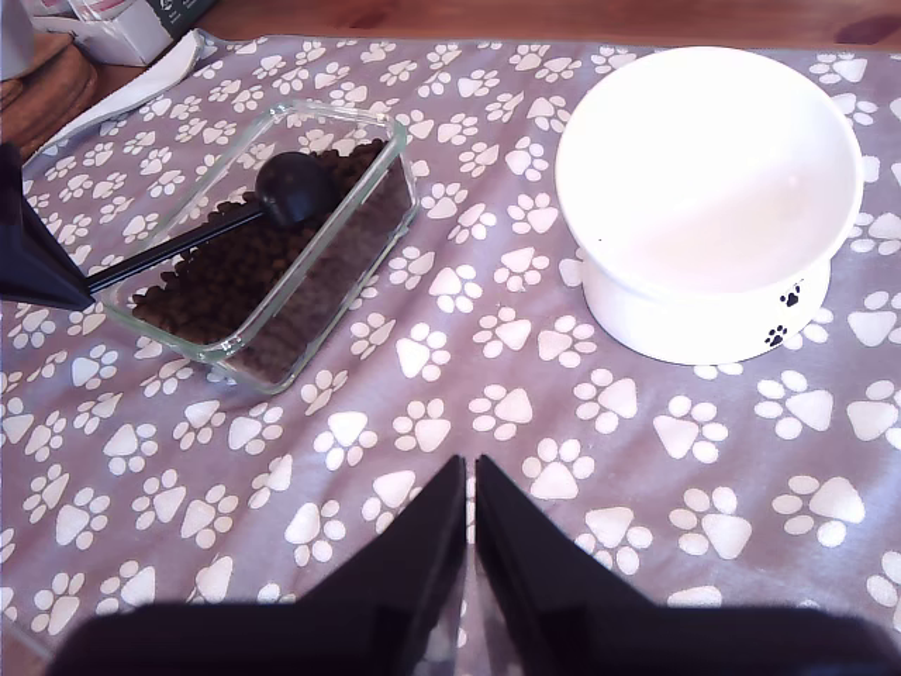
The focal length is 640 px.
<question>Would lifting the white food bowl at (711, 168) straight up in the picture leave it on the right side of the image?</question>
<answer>Yes.</answer>
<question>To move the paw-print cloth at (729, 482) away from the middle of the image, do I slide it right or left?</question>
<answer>Right.</answer>
